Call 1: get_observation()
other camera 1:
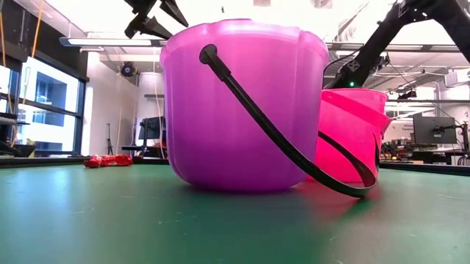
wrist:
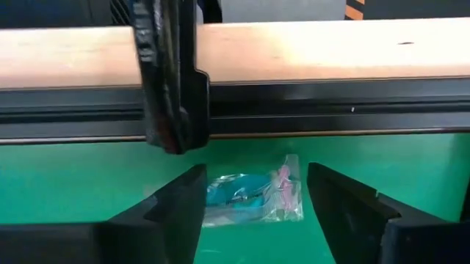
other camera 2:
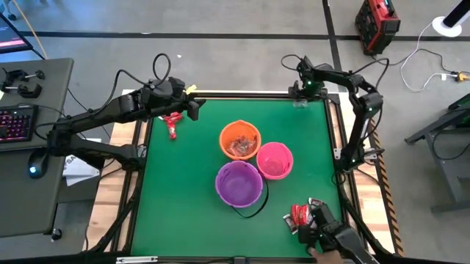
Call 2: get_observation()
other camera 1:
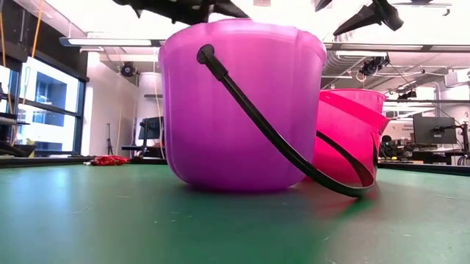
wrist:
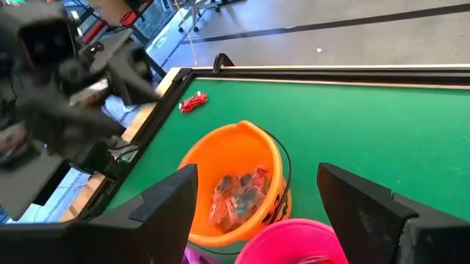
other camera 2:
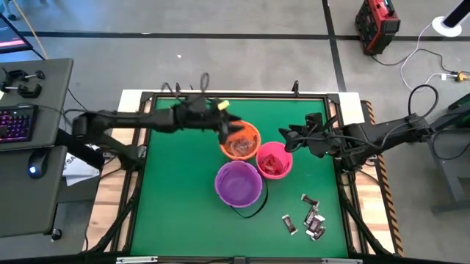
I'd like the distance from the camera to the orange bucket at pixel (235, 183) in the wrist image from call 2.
Approx. 367 mm
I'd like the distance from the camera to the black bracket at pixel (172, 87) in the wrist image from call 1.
Approx. 80 mm
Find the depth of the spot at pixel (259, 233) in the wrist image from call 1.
Approx. 130 mm
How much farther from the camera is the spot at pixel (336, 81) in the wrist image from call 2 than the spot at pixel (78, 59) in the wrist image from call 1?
376 mm
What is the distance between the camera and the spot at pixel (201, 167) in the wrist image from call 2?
Approx. 379 mm
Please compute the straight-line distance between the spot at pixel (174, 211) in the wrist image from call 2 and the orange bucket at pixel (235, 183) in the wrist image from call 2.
Approx. 296 mm
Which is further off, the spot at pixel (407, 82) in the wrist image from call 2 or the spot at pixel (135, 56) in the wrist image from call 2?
The spot at pixel (407, 82) in the wrist image from call 2
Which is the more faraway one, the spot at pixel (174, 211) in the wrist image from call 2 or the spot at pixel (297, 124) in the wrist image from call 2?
The spot at pixel (297, 124) in the wrist image from call 2
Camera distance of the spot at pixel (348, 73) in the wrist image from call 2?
Approx. 460 mm
